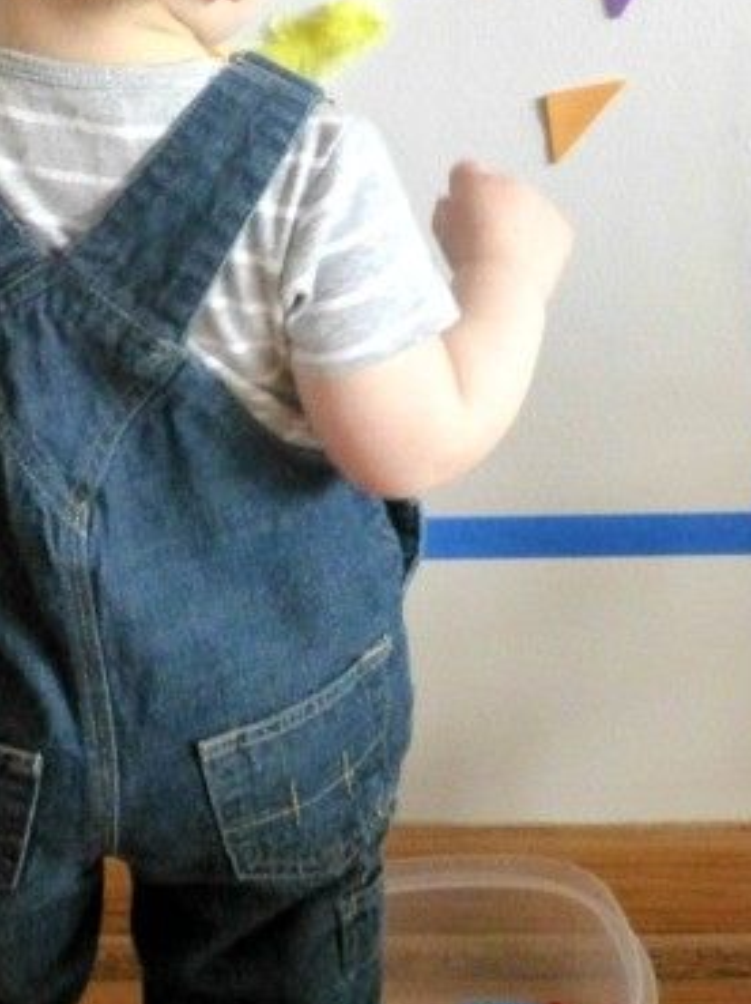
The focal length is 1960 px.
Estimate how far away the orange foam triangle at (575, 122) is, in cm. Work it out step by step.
Edge pixels: (620, 80), (549, 164)
Real span ≈ 6.0 cm
Apparent span = √((620 - 549)² + (164 - 80)²) = 110 px
Depth = focal length × real span / apparent span = 1960 × 6.0 / 110 = 106.9 cm
